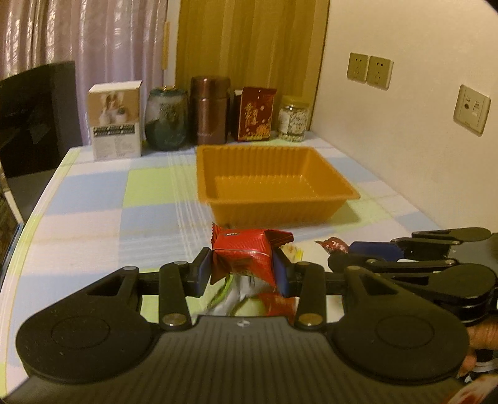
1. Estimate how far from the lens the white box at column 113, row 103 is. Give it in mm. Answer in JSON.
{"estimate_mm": 446}
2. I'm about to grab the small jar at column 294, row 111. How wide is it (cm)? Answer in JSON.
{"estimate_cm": 9.4}
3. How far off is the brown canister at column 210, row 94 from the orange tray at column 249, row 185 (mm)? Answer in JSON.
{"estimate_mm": 274}
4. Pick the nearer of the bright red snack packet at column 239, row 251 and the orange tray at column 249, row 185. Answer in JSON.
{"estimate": "bright red snack packet"}
